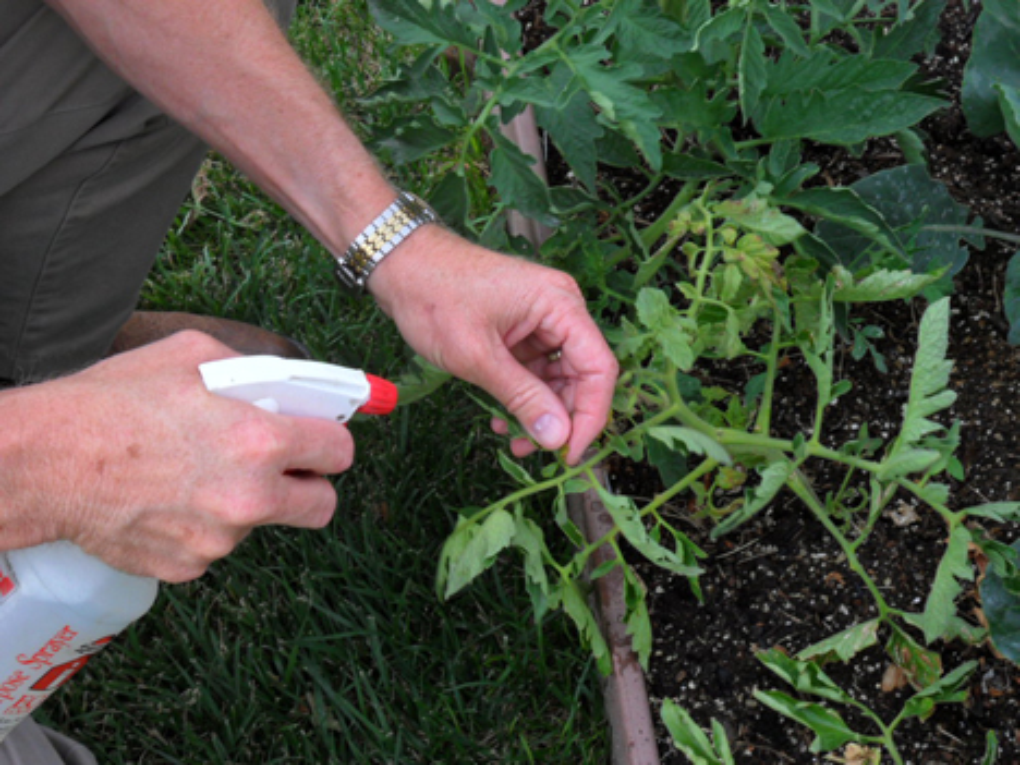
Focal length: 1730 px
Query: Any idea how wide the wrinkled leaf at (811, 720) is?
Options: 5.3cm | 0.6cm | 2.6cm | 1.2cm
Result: 2.6cm
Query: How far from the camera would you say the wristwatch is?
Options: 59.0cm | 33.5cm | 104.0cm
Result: 104.0cm
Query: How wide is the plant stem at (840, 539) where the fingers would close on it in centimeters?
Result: 0.5cm
